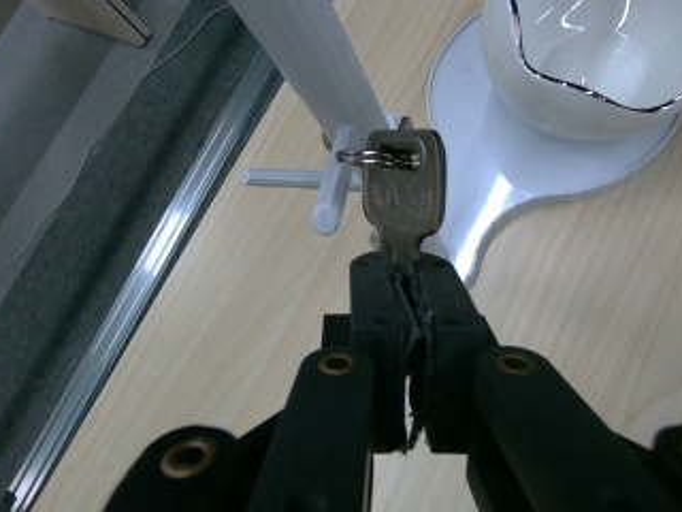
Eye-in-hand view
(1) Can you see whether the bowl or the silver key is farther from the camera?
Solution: the bowl
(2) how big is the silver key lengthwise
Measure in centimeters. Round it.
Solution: 3 cm
